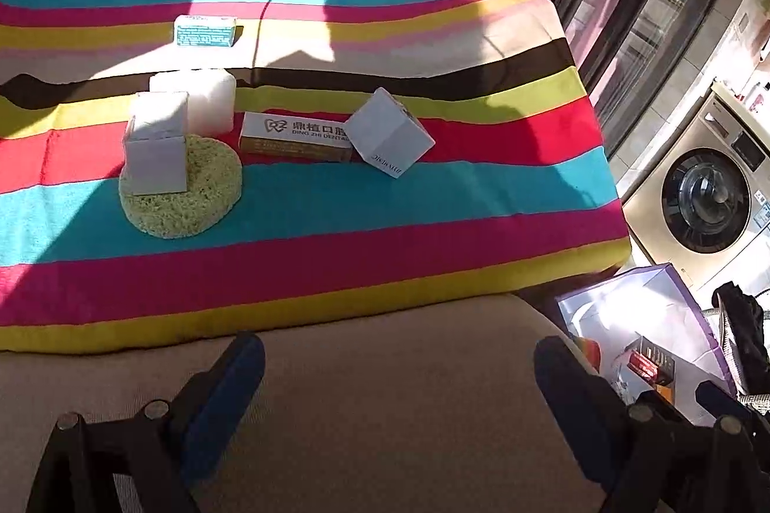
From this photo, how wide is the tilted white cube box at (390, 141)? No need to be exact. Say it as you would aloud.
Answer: Five centimetres
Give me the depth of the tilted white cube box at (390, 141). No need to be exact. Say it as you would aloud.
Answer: Twenty-two centimetres
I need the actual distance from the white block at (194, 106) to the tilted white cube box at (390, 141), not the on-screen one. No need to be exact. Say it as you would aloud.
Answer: Thirteen centimetres
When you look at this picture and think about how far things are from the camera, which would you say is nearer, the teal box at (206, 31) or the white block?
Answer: The white block
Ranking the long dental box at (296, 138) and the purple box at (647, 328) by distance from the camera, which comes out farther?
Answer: The purple box
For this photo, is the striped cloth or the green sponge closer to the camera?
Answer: The green sponge
